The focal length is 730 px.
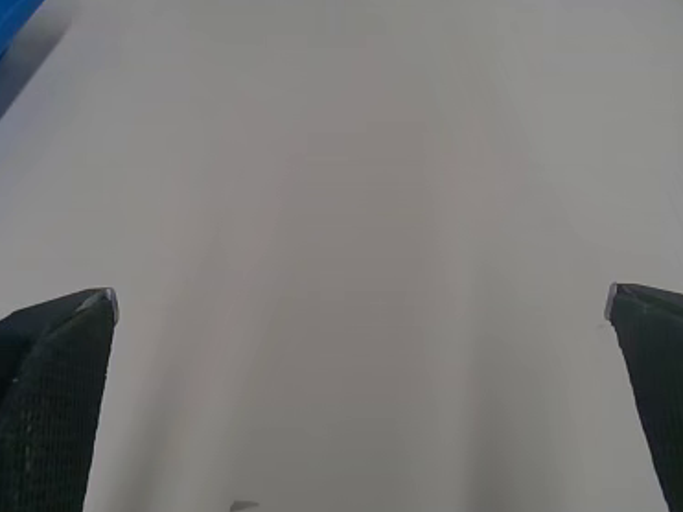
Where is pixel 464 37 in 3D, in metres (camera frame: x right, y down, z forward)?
(0.047, -0.083, 0.278)

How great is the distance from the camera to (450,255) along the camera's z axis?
0.699ft

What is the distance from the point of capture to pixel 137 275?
21.5cm

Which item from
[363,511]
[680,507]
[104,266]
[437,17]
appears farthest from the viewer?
[437,17]

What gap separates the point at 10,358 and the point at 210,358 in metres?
0.123

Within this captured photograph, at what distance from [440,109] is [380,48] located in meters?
0.042

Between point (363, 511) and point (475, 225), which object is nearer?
point (363, 511)

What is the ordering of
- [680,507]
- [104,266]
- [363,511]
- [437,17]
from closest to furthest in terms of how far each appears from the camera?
[680,507] → [363,511] → [104,266] → [437,17]

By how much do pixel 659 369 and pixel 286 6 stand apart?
0.807 feet

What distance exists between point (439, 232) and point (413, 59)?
8.5 cm

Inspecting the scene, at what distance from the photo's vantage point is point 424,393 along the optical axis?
18.6 cm

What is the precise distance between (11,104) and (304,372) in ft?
0.542

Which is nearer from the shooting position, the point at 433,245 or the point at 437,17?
the point at 433,245

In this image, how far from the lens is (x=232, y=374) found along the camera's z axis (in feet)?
0.629

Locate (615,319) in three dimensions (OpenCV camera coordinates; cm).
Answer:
(3.9, 0.9, 10.6)

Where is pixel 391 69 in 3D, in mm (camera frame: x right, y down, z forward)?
(18, -69, 268)

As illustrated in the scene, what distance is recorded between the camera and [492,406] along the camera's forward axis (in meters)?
0.183

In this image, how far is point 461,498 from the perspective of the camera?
169 millimetres

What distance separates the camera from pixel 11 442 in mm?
67

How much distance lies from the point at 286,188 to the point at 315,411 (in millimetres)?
79

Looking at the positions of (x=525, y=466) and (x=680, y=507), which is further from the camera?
(x=525, y=466)

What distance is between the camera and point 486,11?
28.8 cm

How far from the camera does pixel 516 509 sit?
0.548 feet
